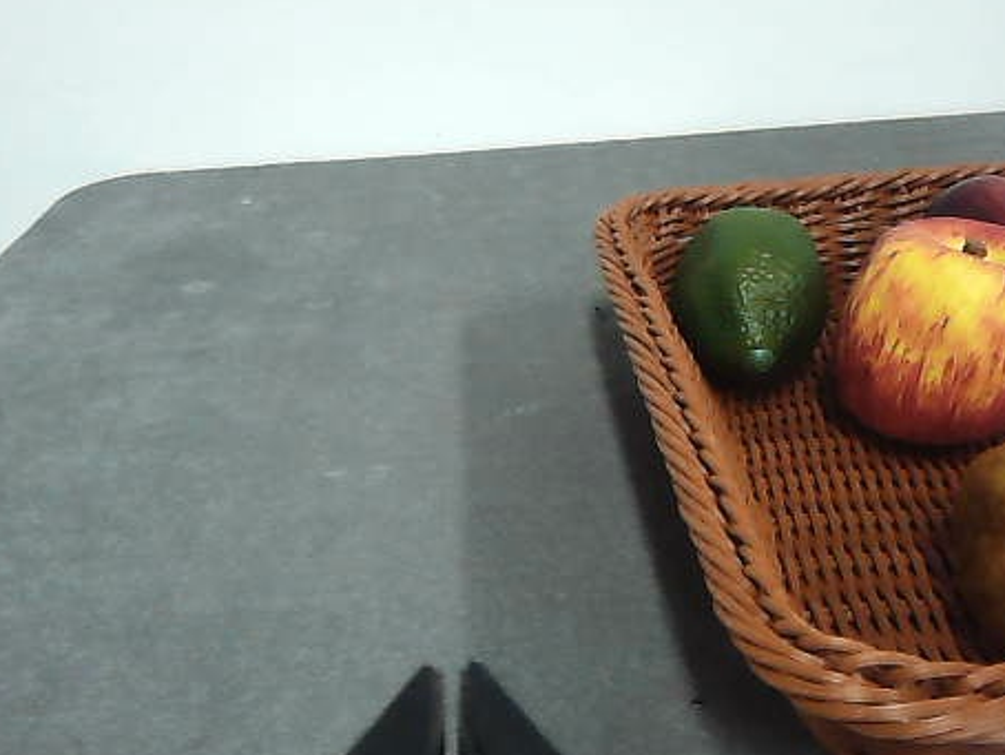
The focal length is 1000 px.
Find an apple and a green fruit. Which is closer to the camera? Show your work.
Apple: at (955, 335), depth ≈ 30.3 cm
Green fruit: at (749, 286), depth ≈ 35.3 cm
Comparison: 30.3 < 35.3
Closer to the camera: apple
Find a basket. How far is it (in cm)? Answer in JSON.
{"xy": [813, 516], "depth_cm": 31.6}
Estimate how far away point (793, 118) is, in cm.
69.8
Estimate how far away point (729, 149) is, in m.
0.669
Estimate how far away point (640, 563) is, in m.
0.317
